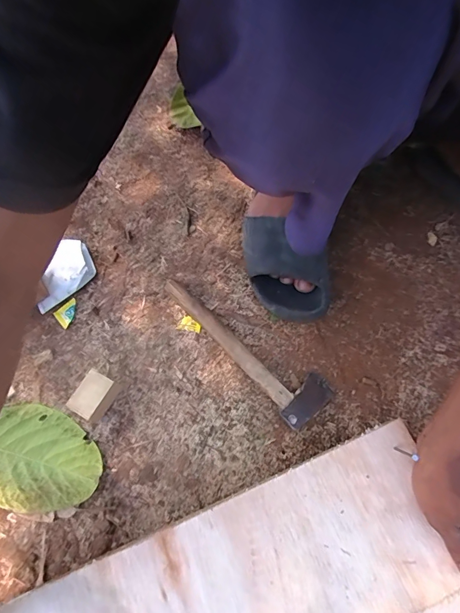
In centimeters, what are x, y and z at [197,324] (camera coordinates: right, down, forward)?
(-4.6, 2.6, 53.6)

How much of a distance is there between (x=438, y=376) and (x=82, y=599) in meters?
0.477

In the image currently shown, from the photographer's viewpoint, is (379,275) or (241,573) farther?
(379,275)

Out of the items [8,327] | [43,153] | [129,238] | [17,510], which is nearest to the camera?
[43,153]

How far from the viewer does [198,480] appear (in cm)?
47.2

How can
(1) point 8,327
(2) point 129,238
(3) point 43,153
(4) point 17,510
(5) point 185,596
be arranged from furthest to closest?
(2) point 129,238, (4) point 17,510, (5) point 185,596, (1) point 8,327, (3) point 43,153

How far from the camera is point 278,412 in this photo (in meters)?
0.496

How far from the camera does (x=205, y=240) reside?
0.576 metres

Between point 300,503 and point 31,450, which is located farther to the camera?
point 31,450

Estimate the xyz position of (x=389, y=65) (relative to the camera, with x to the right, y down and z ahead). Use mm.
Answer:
(64, -97, 154)

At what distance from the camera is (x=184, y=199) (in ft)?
1.977

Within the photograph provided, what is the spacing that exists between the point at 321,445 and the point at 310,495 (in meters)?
0.084

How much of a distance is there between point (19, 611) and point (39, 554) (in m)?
0.078

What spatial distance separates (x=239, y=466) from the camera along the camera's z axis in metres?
0.478

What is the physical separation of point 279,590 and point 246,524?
6.4cm

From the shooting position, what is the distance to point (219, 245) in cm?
57.3

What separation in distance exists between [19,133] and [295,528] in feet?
1.348

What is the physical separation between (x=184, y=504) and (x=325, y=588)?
0.178m

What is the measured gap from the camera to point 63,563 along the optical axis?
0.456 metres

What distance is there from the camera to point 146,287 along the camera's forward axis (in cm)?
55.6

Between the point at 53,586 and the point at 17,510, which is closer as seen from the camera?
the point at 53,586

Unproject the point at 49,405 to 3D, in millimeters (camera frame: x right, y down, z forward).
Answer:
(-240, 132, 511)

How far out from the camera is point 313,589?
1.227ft
